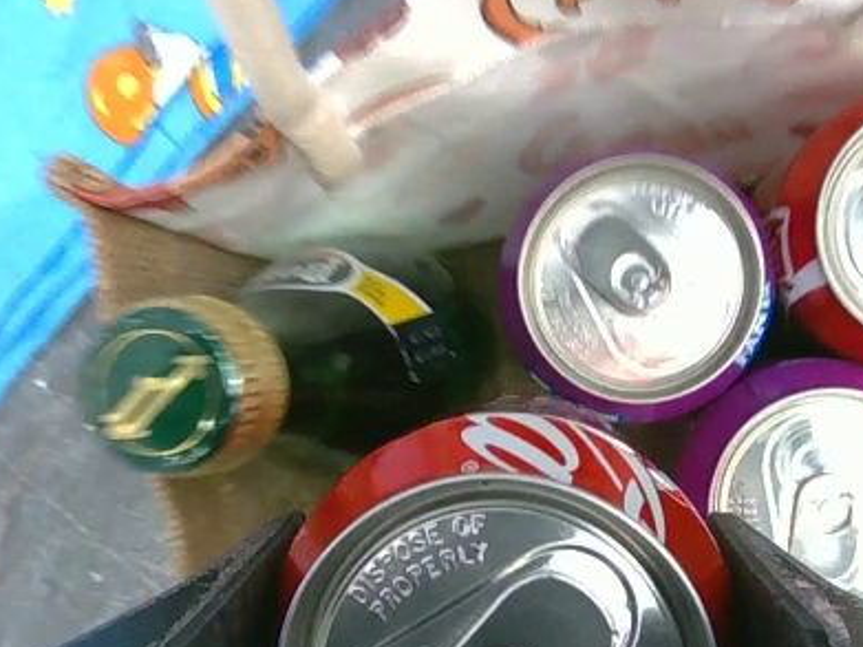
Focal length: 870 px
Operator: how wide would u say the purple can at <634, 270> is
Robot: 6 centimeters.
Operator: Say the depth of the green bottle at <341, 347>.
Robot: 18 centimeters.
Operator: How far does the purple can at <634, 270> sit from the bag at <513, 69>?
Robot: 5 centimeters.
